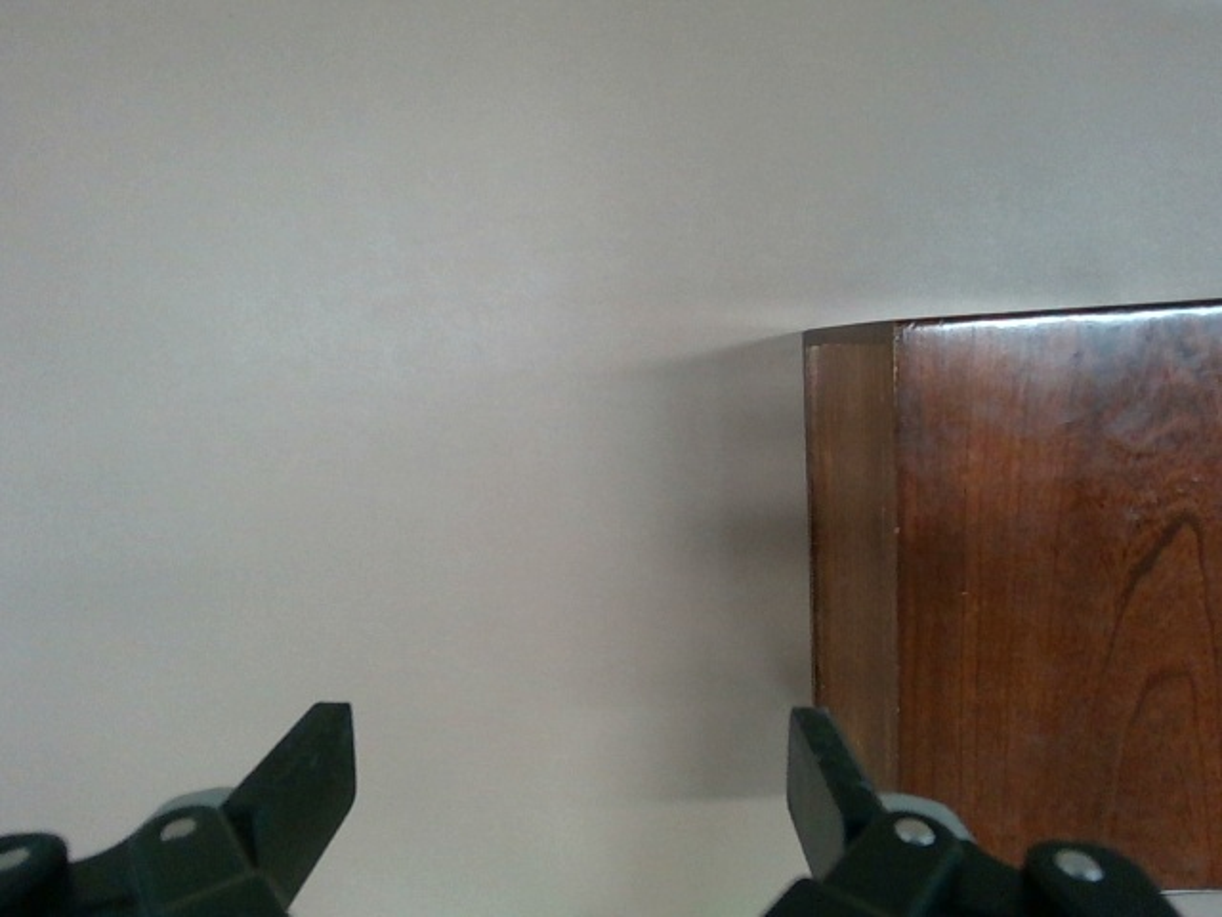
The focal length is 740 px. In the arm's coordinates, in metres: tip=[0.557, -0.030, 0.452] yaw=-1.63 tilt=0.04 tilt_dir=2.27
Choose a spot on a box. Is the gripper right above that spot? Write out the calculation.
Box: at (1053, 572)
Spot straight below the gripper: (620, 478)
Offset right in the picture ~ 0.247 m
Offset up in the picture ~ -0.028 m
Picture right, in the arm's axes = (cos(yaw), sin(yaw)) = (cos(-1.63), sin(-1.63)) = (-0.059, -0.998)
Picture up, in the arm's axes = (-sin(yaw), cos(yaw)) = (0.998, -0.059)
Move = offset right * picture right + offset up * picture up = 0.247 * (-0.059, -0.998) + (-0.028) * (0.998, -0.059) = (-0.043, -0.245) m
Goal = tip + move = (0.557, -0.030) + (-0.043, -0.245) = (0.514, -0.275) m
Length of the move = sqrt((-0.043)**2 + (-0.245)**2) = 0.249 m
Lined up (within 0.02 m)? 0.249 >= 0.02, so no
